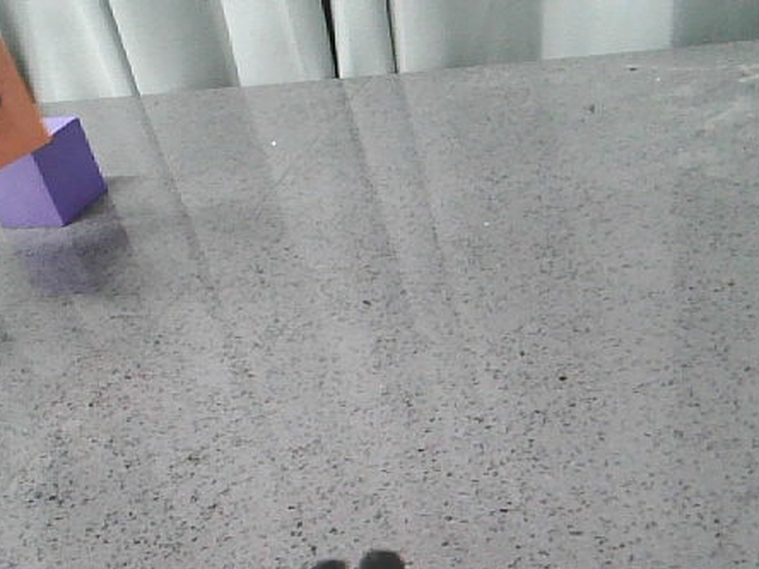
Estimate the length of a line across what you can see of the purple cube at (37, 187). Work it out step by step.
True size ≈ 9.1 cm
Endpoints: (0, 219), (88, 144)
Size in pixels = √((88 - 0)² + (219 - 144)²) = 116 px
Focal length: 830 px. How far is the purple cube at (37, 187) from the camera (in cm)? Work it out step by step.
Depth = focal length × true size / size in pixels = 830 × 9.1 / 116 = 65.1 cm
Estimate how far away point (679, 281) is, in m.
0.396
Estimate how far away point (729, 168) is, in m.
0.469
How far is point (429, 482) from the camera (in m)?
0.327
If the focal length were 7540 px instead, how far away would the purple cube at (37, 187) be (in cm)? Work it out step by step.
Depth = focal length × true size / size in pixels = 7540 × 9.1 / 116 = 591.5 cm
